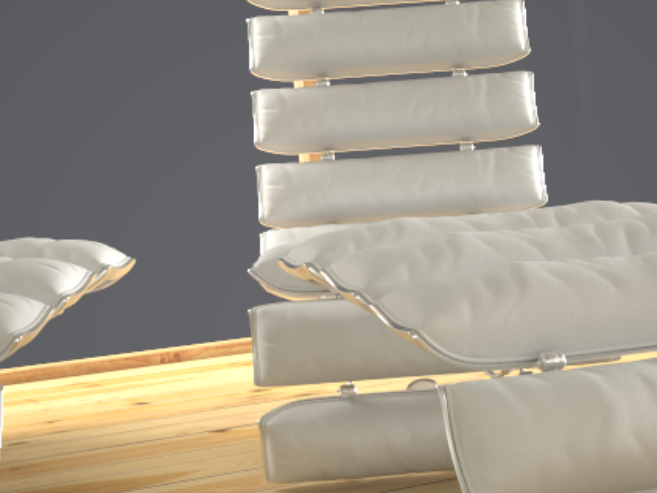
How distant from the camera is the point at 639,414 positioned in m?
1.29

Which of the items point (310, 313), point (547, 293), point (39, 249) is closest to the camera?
point (547, 293)

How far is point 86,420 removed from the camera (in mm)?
2950

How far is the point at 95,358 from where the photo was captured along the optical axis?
3.68 meters

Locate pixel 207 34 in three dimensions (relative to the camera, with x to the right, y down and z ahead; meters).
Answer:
(-0.33, -0.58, 3.79)

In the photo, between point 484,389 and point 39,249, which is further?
point 39,249

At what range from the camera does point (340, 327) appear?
6.83 ft

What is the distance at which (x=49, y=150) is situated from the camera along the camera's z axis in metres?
3.61

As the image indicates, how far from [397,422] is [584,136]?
240 centimetres

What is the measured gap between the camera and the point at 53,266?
5.80 feet

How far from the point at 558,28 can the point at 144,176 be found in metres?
1.42

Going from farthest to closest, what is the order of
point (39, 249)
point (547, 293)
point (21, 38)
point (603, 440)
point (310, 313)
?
point (21, 38), point (310, 313), point (39, 249), point (547, 293), point (603, 440)

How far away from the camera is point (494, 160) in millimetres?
2702

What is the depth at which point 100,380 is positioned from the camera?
3.52m

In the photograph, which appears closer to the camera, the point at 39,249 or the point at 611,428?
the point at 611,428

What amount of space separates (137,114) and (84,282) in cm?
197

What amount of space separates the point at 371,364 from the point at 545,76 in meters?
2.37

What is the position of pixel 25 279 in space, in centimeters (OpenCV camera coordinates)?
(-38, 4, 173)

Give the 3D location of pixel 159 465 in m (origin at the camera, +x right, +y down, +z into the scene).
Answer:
(-0.30, 0.39, 2.44)

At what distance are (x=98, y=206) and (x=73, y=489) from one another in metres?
1.48

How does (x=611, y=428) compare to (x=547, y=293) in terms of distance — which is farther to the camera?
(x=547, y=293)

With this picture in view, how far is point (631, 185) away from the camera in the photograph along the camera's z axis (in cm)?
442

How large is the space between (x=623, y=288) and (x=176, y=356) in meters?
2.45
